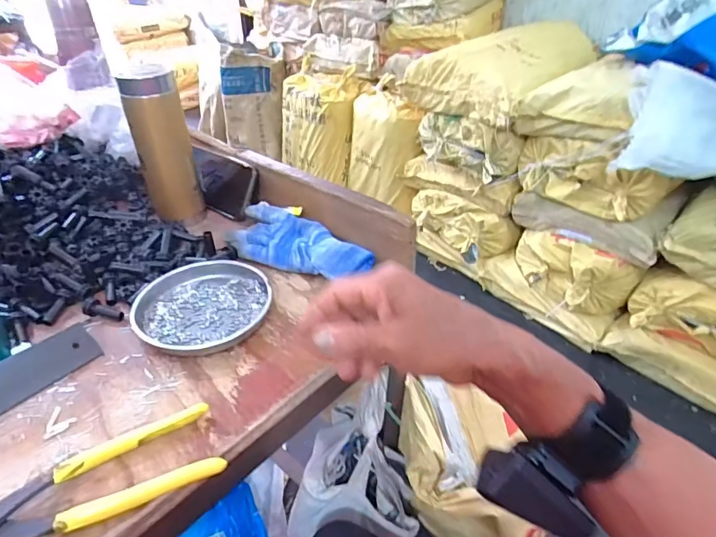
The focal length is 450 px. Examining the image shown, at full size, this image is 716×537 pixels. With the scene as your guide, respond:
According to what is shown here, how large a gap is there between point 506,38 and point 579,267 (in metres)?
0.809

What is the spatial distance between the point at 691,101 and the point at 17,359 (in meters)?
1.299

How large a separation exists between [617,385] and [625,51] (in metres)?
0.974

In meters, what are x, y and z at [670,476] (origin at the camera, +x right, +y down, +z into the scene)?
(0.174, 0.116, 0.250)

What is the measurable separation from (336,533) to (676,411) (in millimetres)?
1271

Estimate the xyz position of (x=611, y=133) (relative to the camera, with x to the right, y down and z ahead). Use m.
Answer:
(0.642, -0.342, 1.139)

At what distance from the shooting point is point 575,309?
1462 millimetres

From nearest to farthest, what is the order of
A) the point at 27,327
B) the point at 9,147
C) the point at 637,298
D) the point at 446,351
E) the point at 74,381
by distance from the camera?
the point at 446,351, the point at 74,381, the point at 27,327, the point at 9,147, the point at 637,298

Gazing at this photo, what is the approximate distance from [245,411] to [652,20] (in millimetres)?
1326

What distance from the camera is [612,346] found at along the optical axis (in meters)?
1.408

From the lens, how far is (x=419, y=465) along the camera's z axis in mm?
498

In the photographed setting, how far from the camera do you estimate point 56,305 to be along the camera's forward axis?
0.453 meters

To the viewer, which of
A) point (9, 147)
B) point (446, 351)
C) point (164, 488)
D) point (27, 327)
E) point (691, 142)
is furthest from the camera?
point (691, 142)

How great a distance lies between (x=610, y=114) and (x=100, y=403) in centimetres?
126.1

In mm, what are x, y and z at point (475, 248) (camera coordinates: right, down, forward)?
(437, -74, 1670)

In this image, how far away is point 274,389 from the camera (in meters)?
0.379

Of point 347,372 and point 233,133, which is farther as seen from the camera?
point 233,133

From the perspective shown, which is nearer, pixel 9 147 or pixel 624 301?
pixel 9 147

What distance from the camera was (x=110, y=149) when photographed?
0.662 metres

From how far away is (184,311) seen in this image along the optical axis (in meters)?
0.458

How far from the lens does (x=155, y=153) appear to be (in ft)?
1.805

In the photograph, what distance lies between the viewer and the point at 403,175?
1817 millimetres

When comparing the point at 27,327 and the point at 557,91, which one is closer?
the point at 27,327
